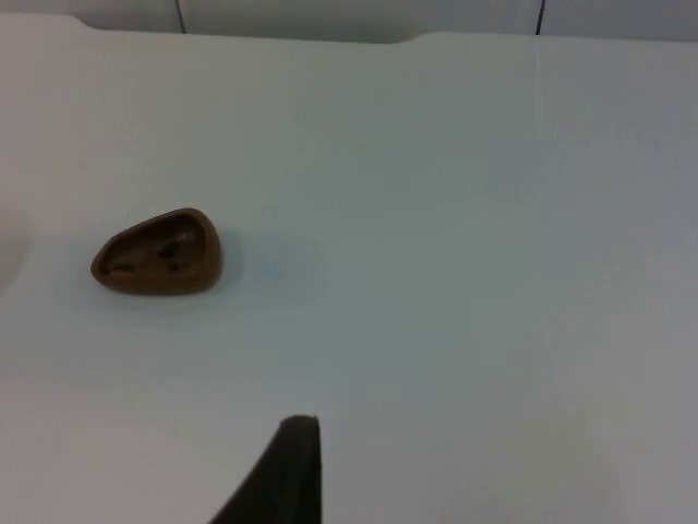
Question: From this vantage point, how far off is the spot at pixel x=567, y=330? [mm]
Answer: 467

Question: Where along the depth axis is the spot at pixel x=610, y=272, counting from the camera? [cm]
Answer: 50.1

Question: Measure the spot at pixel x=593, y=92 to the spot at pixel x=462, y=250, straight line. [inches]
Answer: 10.0

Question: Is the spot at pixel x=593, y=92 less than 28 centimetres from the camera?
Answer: No

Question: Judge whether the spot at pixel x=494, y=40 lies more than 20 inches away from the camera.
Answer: Yes

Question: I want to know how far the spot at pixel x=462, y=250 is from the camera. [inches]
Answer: 20.5

